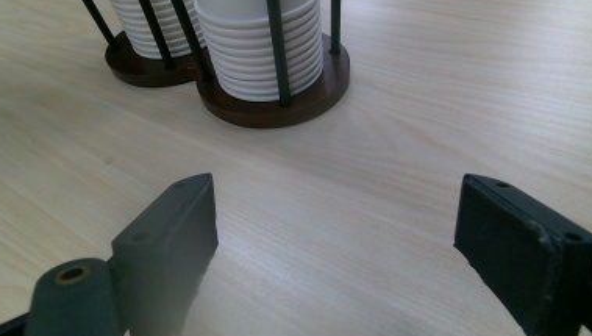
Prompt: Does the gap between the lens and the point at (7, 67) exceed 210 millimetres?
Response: yes

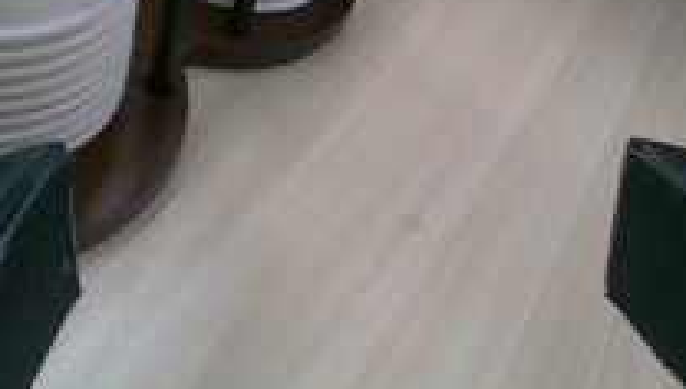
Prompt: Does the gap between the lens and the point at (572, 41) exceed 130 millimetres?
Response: yes

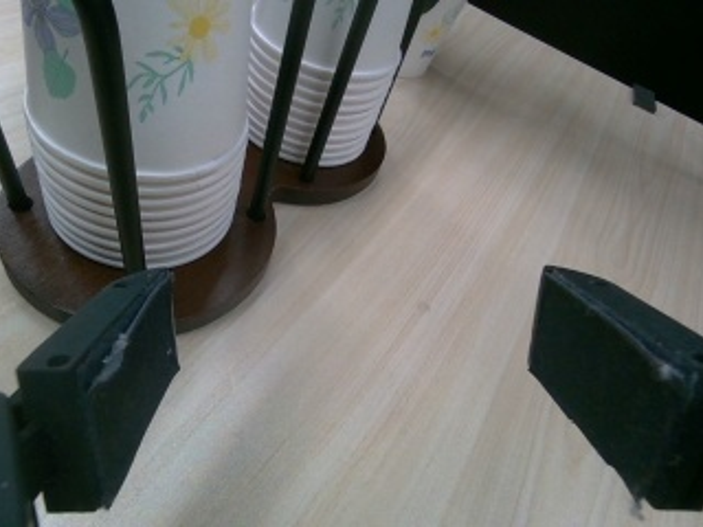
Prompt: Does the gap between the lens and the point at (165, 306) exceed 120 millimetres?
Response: no

